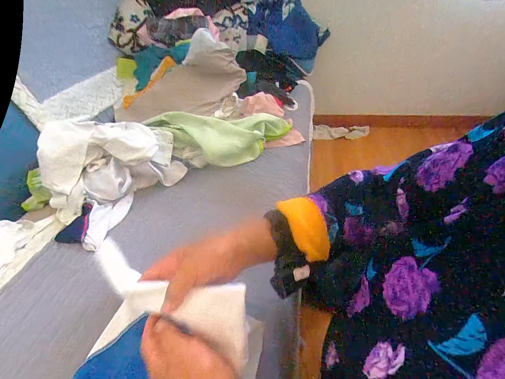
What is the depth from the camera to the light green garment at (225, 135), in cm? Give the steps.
Edge pixels: (142, 123), (291, 125)
True size parallel to the image plane ≈ 39.4 cm
Size in pixels = √((291 - 142)² + (125 - 123)²) = 149 px
Focal length ≈ 250 px
Depth = focal length × true size / size in pixels = 250 × 39.4 / 149 = 66.1 cm
